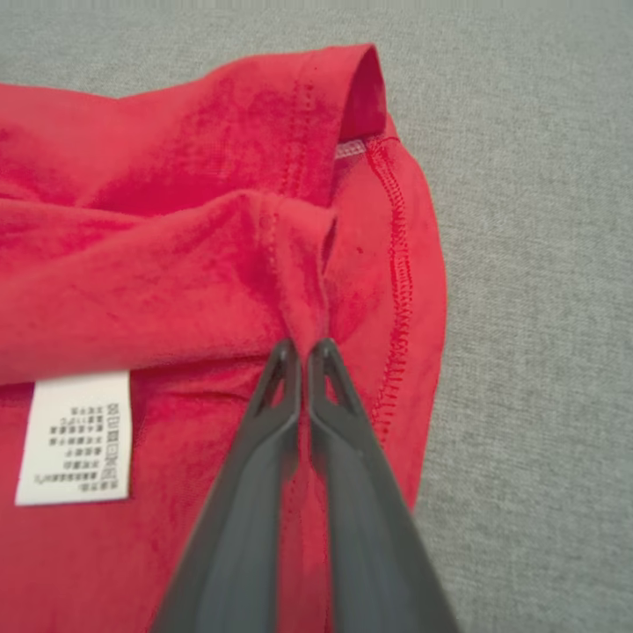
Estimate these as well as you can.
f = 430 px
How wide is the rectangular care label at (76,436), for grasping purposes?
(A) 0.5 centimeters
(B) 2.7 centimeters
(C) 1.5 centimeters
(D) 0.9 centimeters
B

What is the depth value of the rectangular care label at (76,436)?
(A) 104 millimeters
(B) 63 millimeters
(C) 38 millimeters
A

